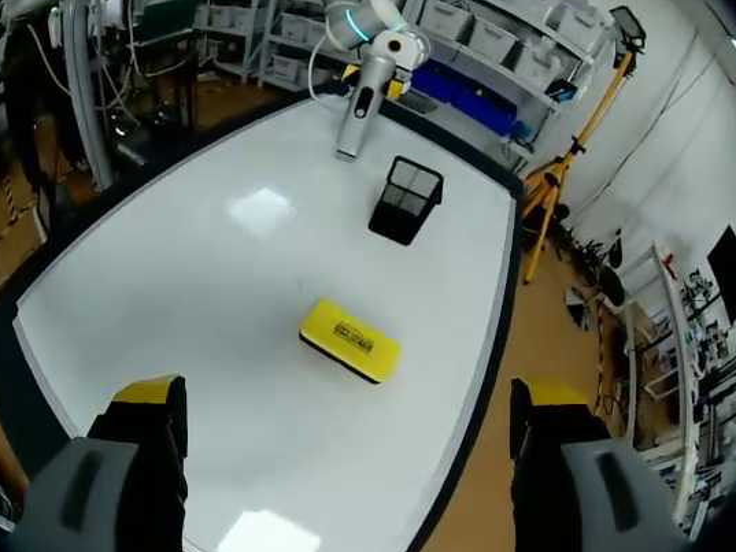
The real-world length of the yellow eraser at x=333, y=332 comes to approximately 10.8 cm.
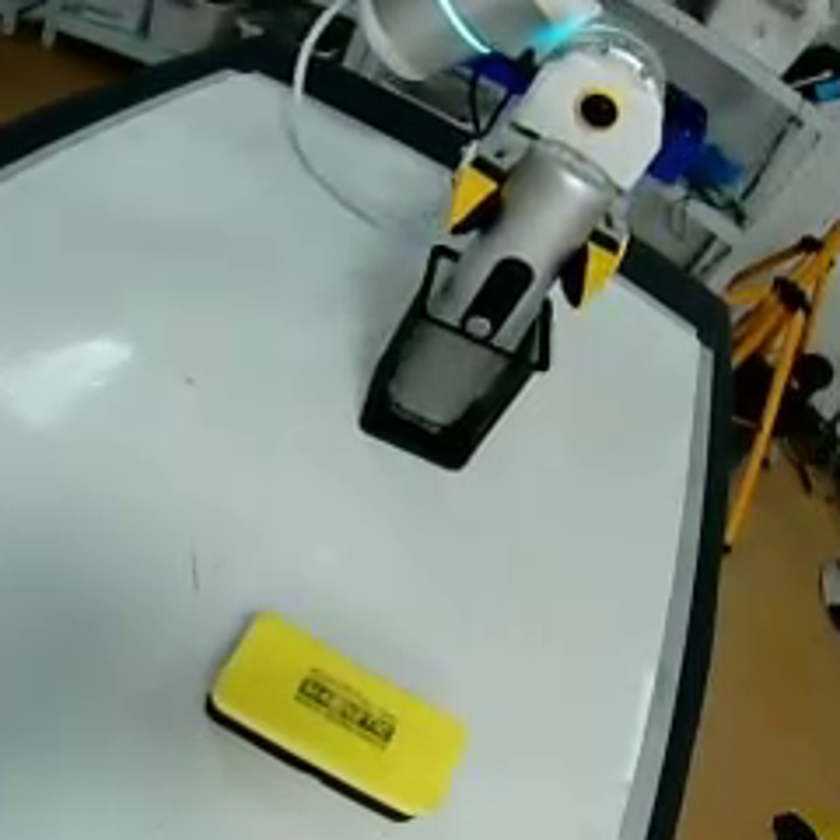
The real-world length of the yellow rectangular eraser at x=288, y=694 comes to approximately 10.7 cm.
